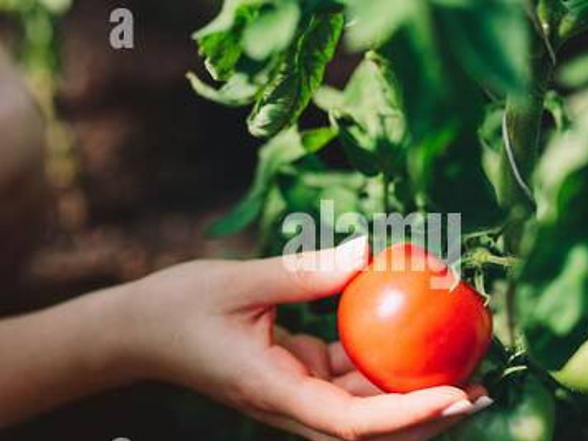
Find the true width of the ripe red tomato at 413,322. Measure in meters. That'd be about 0.074 m.
